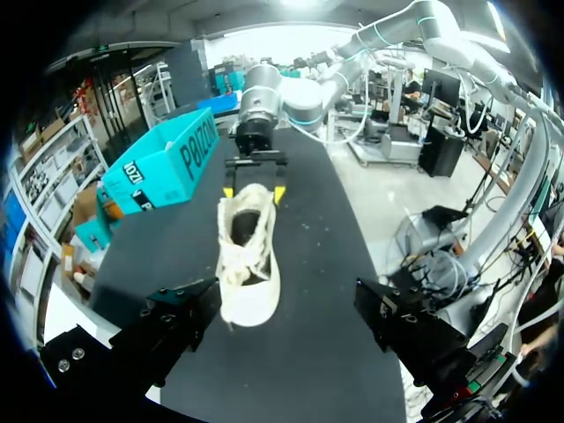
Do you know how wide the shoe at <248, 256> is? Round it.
8 cm
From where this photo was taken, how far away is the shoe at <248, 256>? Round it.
23 cm
